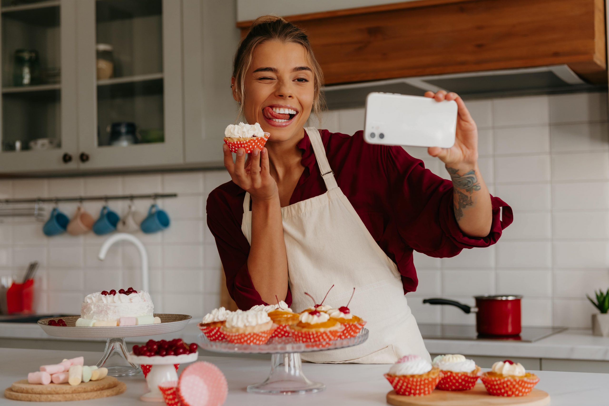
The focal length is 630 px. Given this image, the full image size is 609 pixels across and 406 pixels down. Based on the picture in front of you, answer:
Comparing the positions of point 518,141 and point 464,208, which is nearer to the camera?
point 464,208

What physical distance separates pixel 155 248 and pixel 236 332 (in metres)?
2.05

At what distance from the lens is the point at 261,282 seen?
4.57 feet

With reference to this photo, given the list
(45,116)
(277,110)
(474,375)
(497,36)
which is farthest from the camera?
(45,116)

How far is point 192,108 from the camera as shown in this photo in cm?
252

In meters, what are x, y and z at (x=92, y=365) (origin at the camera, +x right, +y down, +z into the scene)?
(-0.41, 0.32, 1.23)

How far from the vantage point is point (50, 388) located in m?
0.99

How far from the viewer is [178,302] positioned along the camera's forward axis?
2861 mm

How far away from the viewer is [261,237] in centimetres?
139

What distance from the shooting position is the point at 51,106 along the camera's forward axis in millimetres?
2820

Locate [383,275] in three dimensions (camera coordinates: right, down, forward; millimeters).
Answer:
(175, 161, 1400)

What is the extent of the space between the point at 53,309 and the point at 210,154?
1233mm

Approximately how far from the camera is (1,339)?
8.47 feet

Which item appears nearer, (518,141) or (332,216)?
(332,216)

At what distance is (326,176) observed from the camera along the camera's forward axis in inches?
56.5

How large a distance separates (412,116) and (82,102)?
2125 mm

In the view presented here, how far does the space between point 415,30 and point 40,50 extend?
178cm

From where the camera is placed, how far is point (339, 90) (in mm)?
2285

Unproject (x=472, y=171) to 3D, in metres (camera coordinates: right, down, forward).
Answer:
(0.29, -0.05, 1.08)

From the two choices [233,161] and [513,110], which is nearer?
[233,161]

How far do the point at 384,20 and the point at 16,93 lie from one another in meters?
1.81

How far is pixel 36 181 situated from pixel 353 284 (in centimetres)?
227

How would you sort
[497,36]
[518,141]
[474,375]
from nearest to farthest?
[474,375] < [497,36] < [518,141]
